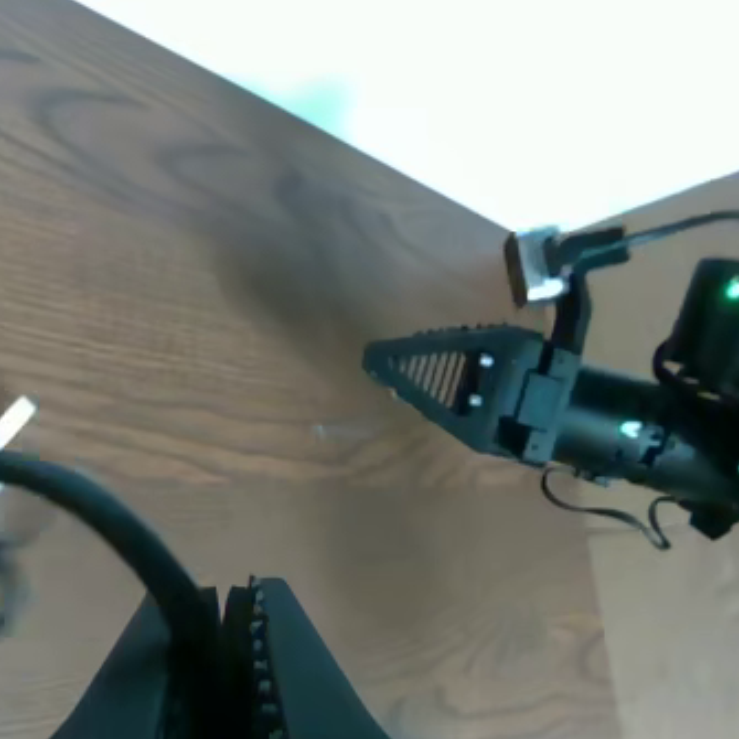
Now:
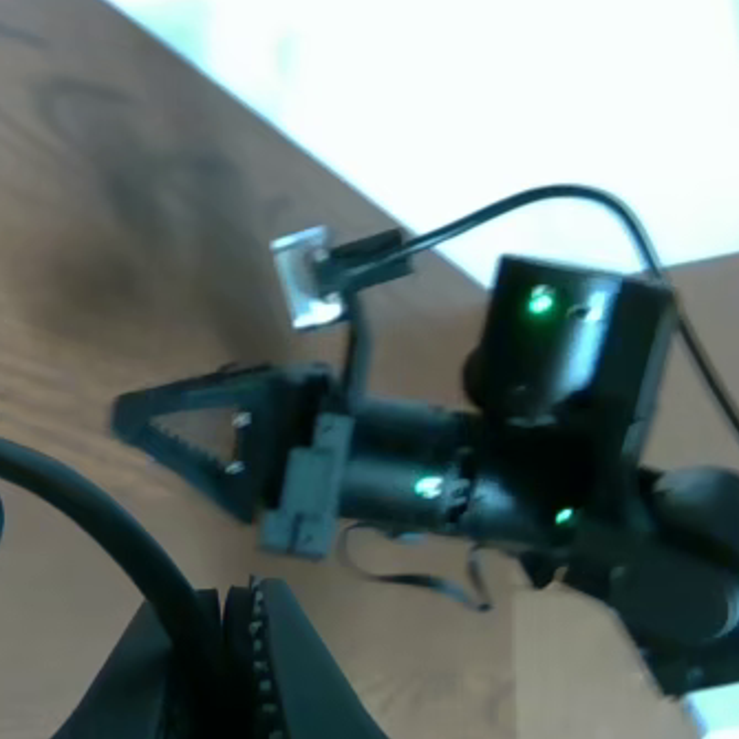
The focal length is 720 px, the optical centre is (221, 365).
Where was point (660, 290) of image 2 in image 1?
moved
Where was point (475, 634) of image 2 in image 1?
[562, 582]
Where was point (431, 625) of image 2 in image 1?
[505, 581]
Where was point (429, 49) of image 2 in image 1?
[414, 1]
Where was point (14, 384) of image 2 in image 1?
[49, 391]
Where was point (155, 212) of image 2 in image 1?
[164, 207]
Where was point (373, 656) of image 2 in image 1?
[449, 618]
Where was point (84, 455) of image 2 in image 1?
[127, 451]
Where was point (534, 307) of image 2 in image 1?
moved
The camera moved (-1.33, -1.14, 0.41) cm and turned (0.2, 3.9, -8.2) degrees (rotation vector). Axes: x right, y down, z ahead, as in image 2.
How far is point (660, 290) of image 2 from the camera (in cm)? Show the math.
Match in image 1: it moved, so can't triangulate
Estimated depth ≈ 26.1 cm
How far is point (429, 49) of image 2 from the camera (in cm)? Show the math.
Match in image 1: (414, 1)
Lens distortion: small
Without the rotation = (414, 1) rotated by (-0.2, -3.9, 8.2) degrees = (411, 38)
Shift in x = 411 − 429 = -18 px
Pixels from centre = 411 − 221 = 190 px
Depth = (focal length × move right − pixels from centre × move ahead) ÷ shift = (720 × (-1.33) − 190 × 0.41) ÷ (-18) = (-957.6 − 77.9) ÷ (-18) = -1035.5 ÷ (-18) = 57.5 cm
